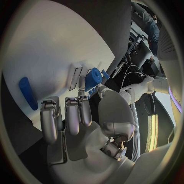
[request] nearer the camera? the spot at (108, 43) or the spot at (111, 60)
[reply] The spot at (108, 43), I think.
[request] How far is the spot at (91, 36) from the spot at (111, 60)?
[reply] ~219 millimetres
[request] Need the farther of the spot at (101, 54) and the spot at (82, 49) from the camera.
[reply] The more distant is the spot at (101, 54).
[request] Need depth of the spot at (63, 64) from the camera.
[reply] Close to 76 millimetres.
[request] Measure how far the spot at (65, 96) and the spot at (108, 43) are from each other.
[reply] Estimated: 191 millimetres.
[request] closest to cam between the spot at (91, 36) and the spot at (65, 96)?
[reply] The spot at (91, 36) sits closer.
